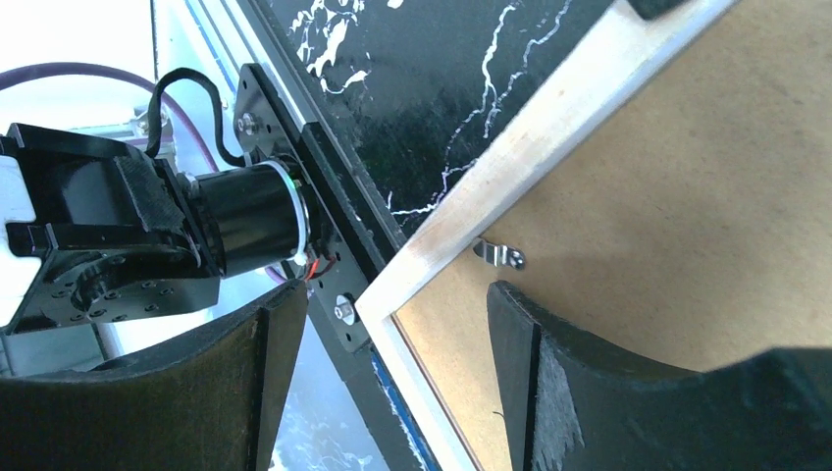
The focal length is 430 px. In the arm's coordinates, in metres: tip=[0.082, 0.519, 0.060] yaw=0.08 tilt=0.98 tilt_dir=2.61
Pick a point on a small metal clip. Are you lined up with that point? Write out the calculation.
Small metal clip: at (500, 255)
Where the gripper would land, going straight down: (449, 269)
Offset right in the picture ≈ 0.022 m
Offset up in the picture ≈ 0.012 m
Picture right, in the arm's axes = (cos(yaw), sin(yaw)) = (cos(0.08), sin(0.08)) = (0.997, 0.080)
Picture up, in the arm's axes = (-sin(yaw), cos(yaw)) = (-0.080, 0.997)
Move = offset right × picture right + offset up × picture up = 0.022 × (0.997, 0.080) + 0.012 × (-0.080, 0.997) = (0.021, 0.014) m
Goal = tip + move = (0.082, 0.519) + (0.021, 0.014) = (0.103, 0.533) m
Distance to move = √(0.021² + 0.014²) = 0.025 m
Lined up (within 0.02 m)? 0.025 ≥ 0.02, so no
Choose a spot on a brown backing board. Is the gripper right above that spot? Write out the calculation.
Brown backing board: at (671, 231)
Where the gripper would land, going straight down: (449, 269)
Offset right in the picture ≈ 0.072 m
Offset up in the picture ≈ 0.034 m
Picture right, in the arm's axes = (cos(yaw), sin(yaw)) = (cos(0.08), sin(0.08)) = (0.997, 0.080)
Picture up, in the arm's axes = (-sin(yaw), cos(yaw)) = (-0.080, 0.997)
Move = offset right × picture right + offset up × picture up = 0.072 × (0.997, 0.080) + 0.034 × (-0.080, 0.997) = (0.069, 0.040) m
Goal = tip + move = (0.082, 0.519) + (0.069, 0.040) = (0.151, 0.559) m
Distance to move = √(0.069² + 0.040²) = 0.080 m
Lined up (within 0.02 m)? 0.080 ≥ 0.02, so no
